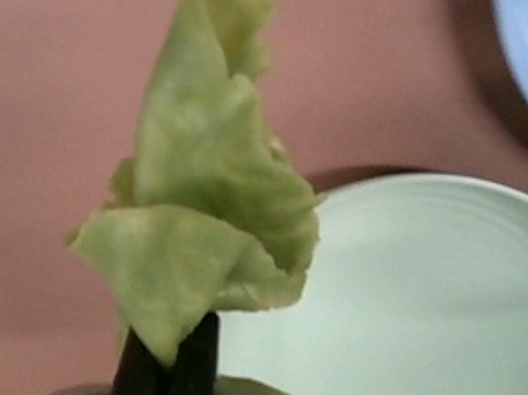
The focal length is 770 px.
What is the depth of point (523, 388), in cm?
34.2
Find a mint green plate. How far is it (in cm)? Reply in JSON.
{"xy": [461, 318], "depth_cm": 33.7}
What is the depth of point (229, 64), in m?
0.143
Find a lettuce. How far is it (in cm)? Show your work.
Position in the image: (205, 227)
Edge pixels: (136, 145), (317, 227)
Apparent span = sqrt((317 - 136)**2 + (227 - 145)**2) = 199 px
True span ~ 3.7 cm
Distance = focal length * true span / apparent span = 770 * 3.7 / 199 = 14.3 cm
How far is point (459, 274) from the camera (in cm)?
33.3
